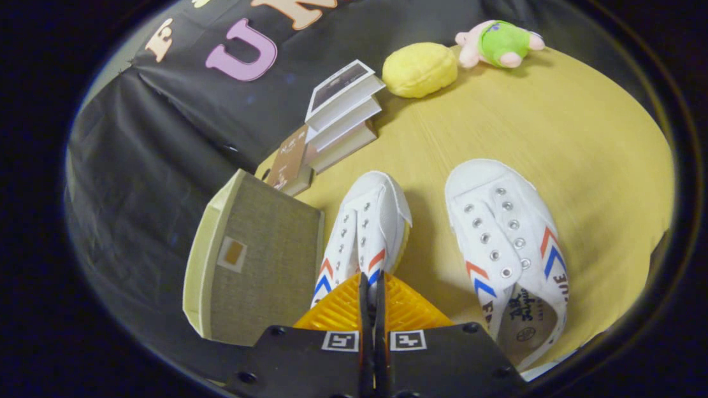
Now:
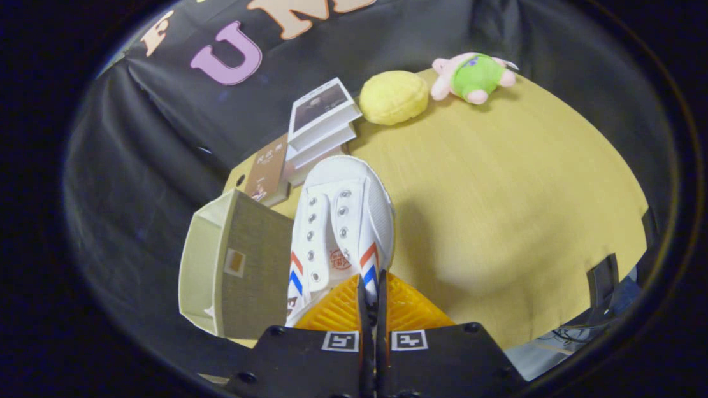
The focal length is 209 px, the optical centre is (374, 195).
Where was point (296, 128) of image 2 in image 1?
[314, 108]
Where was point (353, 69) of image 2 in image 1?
[372, 53]
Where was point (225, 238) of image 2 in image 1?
[222, 225]
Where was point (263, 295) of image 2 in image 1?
[267, 294]
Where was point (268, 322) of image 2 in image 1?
[267, 322]
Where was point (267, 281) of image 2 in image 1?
[272, 277]
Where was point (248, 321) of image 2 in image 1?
[241, 322]
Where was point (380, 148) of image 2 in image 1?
[411, 121]
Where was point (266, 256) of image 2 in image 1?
[275, 247]
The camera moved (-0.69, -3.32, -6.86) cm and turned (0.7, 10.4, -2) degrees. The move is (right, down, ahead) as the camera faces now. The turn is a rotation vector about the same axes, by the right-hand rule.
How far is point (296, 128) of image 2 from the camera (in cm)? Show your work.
Same point in image 1: (314, 108)
Lens distortion: too large to triangulate
Depth ≈ 42.2 cm
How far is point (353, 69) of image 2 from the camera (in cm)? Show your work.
Same point in image 1: (372, 53)
Lens distortion: too large to triangulate
Depth ≈ 63.8 cm
